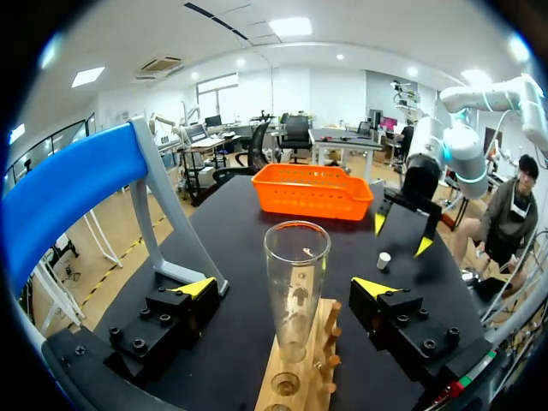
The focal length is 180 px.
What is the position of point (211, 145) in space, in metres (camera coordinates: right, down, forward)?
(-0.746, -0.725, 1.706)

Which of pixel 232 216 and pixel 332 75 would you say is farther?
pixel 332 75

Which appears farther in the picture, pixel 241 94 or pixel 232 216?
pixel 241 94

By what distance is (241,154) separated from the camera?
176.7 centimetres

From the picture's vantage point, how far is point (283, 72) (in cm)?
391.9

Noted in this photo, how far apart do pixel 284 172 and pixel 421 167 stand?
387mm

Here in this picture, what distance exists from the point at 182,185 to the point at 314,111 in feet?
12.800

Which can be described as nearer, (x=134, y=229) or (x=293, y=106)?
(x=134, y=229)

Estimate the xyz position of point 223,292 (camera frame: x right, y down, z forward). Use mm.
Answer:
(-92, 122, 255)

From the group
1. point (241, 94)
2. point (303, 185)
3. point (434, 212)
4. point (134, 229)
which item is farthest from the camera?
point (241, 94)

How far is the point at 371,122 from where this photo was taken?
405.7 centimetres

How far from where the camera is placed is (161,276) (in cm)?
27.7

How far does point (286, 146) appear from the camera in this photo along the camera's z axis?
8.836 ft

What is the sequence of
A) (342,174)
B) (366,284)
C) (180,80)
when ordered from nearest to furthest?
(366,284), (342,174), (180,80)

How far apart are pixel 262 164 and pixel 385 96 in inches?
186.23

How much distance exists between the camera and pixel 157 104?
134.56 inches

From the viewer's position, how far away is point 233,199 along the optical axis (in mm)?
541

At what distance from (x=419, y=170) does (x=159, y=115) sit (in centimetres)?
283.7

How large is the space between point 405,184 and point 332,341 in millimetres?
308

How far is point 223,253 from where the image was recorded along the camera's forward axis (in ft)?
1.124

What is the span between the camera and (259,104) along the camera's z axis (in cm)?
462.9

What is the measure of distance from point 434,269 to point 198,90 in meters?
6.976

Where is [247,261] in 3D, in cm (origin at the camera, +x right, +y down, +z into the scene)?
(-6.6, 8.7, 32.3)
